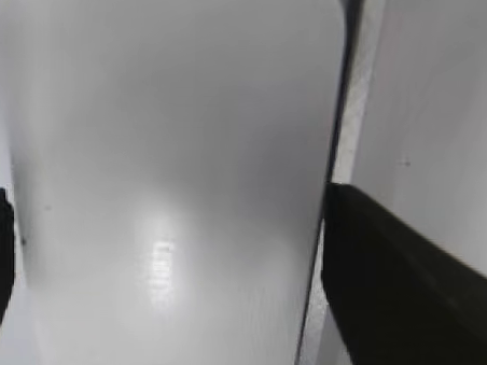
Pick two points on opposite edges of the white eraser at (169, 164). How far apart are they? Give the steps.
Real span ≈ 6.5 cm
Edges: (13, 164), (325, 164)
Span in the image = 325 - 13 = 312 px
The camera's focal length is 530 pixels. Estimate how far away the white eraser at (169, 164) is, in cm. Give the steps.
Distance = focal length * real span / span in the image = 530 * 6.5 / 312 = 11.0 cm
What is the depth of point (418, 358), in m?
0.081
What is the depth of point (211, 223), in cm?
11.0
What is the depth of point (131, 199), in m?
0.107
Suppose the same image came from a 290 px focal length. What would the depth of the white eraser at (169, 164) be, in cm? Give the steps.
Distance = focal length * real span / span in the image = 290 * 6.5 / 312 = 6.0 cm
